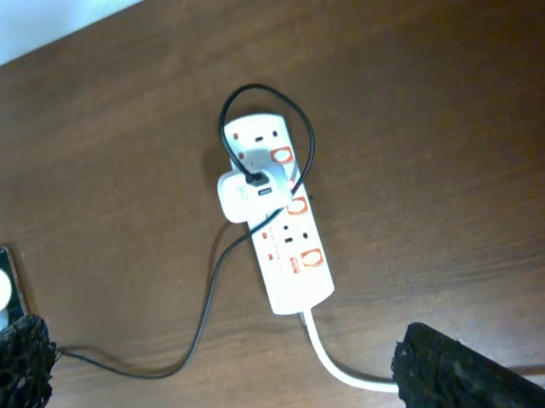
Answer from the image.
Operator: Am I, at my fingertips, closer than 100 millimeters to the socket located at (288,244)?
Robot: No
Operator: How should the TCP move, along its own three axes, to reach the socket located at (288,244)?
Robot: Right 59 millimeters, down 120 millimeters, forward 249 millimeters
